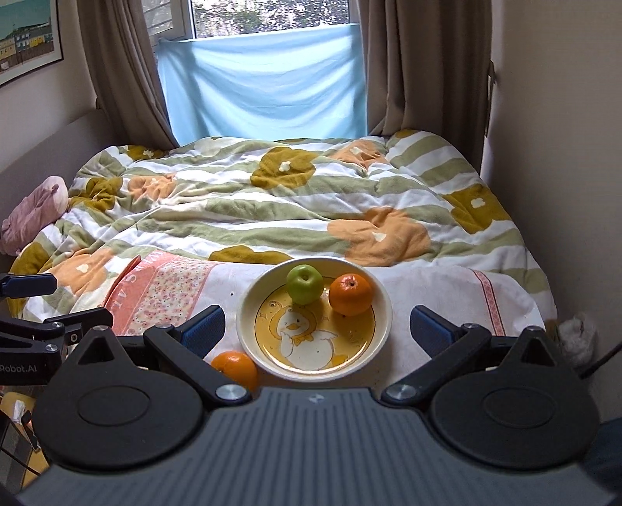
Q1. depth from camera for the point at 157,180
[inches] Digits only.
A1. 42.7

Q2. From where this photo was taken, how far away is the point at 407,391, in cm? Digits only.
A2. 5.7

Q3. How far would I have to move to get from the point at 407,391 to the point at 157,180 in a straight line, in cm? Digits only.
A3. 126.8

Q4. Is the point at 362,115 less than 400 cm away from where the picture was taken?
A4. Yes.

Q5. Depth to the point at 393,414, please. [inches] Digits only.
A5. 1.9

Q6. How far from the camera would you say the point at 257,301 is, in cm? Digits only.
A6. 39.8

